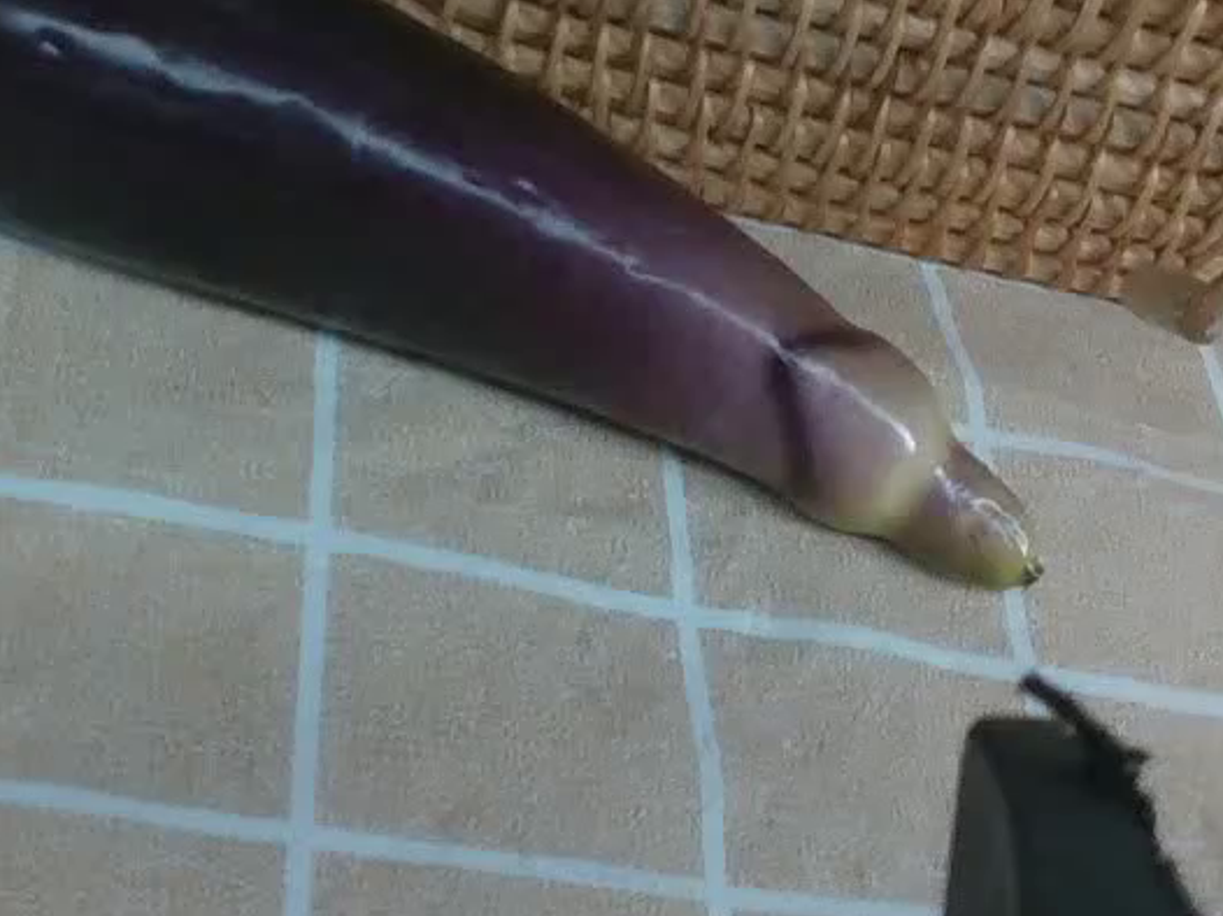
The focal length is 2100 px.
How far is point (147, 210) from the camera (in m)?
0.256
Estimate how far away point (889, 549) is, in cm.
28.9
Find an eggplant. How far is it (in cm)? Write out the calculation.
Pixel: (370, 194)
Edges: (403, 353), (506, 72)
Size in pixels = √((506 - 403)² + (353 - 72)²) = 299 px
Actual size ≈ 3.8 cm
Depth = focal length × actual size / size in pixels = 2100 × 3.8 / 299 = 26.7 cm
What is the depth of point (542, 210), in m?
0.250
